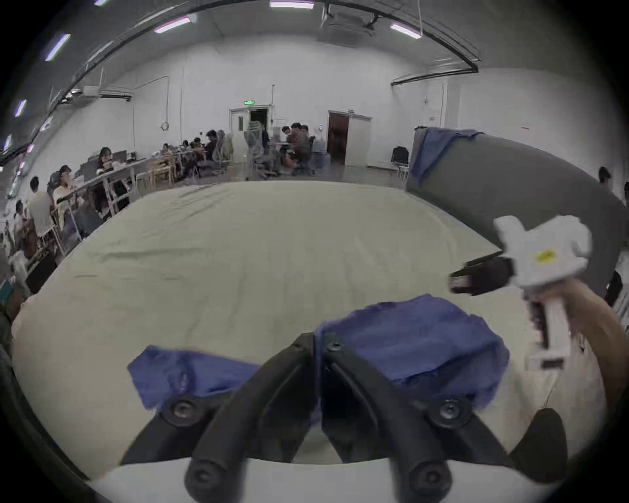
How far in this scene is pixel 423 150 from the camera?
100.3 cm

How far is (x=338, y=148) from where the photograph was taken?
637.5 cm

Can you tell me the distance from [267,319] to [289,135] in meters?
4.569

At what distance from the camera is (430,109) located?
5.242m

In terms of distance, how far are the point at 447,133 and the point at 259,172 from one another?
368.4 centimetres

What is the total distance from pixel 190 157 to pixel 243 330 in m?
5.185

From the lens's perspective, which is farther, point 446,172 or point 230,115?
point 230,115

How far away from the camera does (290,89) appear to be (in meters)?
4.877

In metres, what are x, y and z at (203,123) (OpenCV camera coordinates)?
(-4.013, -4.631, 4.919)

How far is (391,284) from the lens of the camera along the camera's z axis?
1.231 ft

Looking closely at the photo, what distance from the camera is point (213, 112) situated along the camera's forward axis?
4782mm

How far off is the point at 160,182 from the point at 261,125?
10.837 feet

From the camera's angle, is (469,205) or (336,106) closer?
(469,205)

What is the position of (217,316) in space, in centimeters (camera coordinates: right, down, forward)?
(-16.7, 11.0, 27.8)

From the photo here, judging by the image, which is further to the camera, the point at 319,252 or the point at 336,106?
the point at 336,106

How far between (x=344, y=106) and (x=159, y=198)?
279.51 inches

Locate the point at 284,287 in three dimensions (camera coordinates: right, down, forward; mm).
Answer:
(-58, 68, 354)

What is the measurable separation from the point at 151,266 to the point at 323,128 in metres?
7.175

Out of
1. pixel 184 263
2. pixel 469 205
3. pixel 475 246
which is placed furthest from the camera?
pixel 469 205

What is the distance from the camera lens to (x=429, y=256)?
0.484 metres

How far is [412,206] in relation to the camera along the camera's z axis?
0.909 meters

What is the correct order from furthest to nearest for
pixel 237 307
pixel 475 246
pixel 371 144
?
pixel 371 144 → pixel 475 246 → pixel 237 307

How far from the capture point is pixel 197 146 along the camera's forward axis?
3.847 m
